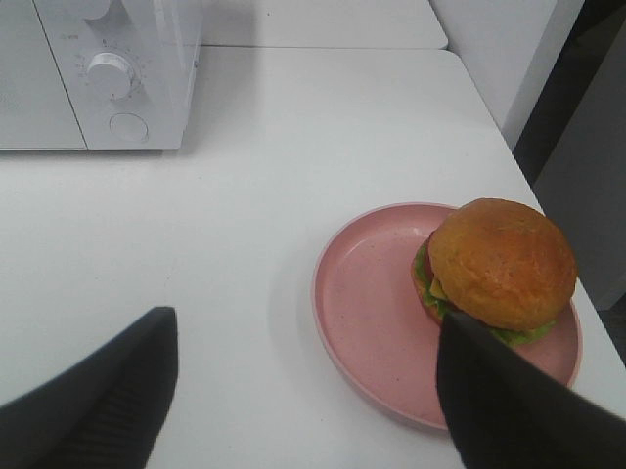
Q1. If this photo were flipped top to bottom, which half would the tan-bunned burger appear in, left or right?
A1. Right

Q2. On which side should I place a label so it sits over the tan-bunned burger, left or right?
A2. Right

